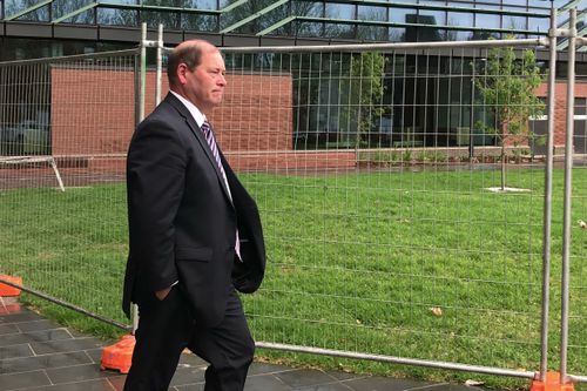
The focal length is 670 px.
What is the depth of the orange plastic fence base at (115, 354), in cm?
448.4
